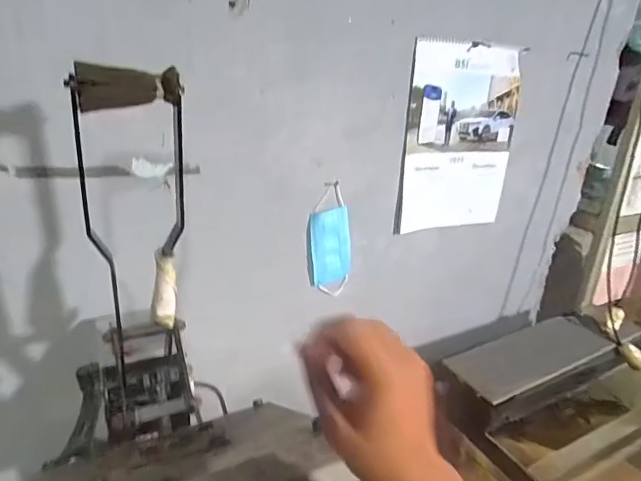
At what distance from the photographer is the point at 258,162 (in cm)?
90.2

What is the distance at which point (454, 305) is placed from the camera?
1.382 metres

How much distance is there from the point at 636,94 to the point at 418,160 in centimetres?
64.4

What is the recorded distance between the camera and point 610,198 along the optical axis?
4.303 feet

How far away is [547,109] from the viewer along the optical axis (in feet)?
4.020

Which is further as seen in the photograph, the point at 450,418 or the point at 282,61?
the point at 450,418

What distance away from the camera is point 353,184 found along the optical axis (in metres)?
0.983

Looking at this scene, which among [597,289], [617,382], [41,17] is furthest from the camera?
[597,289]

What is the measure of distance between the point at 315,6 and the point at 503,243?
0.872m

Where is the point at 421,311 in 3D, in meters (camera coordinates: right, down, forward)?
(0.301, 0.211, 1.337)

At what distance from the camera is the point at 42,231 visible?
735 millimetres

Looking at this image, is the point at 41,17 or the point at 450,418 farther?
the point at 450,418

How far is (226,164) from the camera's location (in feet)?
2.890

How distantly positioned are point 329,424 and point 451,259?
1.119m

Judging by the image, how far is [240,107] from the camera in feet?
2.756

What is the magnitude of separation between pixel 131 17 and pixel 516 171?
101.7 cm

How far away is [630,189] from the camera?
1.259 m

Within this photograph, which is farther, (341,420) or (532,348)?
(532,348)

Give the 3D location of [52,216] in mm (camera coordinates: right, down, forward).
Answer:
(-440, -39, 735)

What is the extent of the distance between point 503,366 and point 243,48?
1.092m

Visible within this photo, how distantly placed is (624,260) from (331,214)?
0.853m

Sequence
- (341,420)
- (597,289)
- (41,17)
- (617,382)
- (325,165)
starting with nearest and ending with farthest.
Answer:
(341,420), (41,17), (325,165), (617,382), (597,289)

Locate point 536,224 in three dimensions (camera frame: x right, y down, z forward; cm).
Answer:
(62.6, -4.5, 130.3)
